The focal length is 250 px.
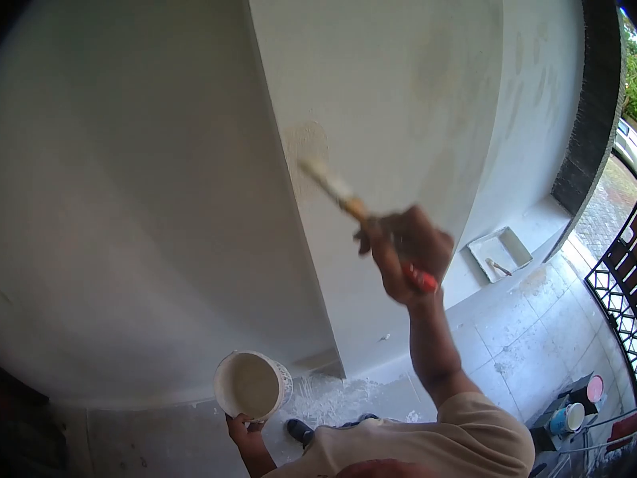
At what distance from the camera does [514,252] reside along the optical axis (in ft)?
3.713

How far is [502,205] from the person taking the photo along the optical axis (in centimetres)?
119.0

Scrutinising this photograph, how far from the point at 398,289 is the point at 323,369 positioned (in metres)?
1.553

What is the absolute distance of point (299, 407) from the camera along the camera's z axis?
4.305ft

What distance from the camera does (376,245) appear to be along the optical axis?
194mm

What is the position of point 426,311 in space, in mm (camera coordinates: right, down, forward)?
(114, 78, 234)

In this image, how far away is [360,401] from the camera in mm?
1289

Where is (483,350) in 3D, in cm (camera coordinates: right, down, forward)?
(118.0, 80.7, 133.0)

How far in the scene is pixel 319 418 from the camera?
124.4cm

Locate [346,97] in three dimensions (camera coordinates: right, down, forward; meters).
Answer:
(0.032, -0.167, 0.254)

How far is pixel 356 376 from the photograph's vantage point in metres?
1.415

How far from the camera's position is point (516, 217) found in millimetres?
1305

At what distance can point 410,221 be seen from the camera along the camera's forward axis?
18.0 centimetres

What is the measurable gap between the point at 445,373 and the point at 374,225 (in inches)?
10.46

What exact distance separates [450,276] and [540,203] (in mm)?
1191
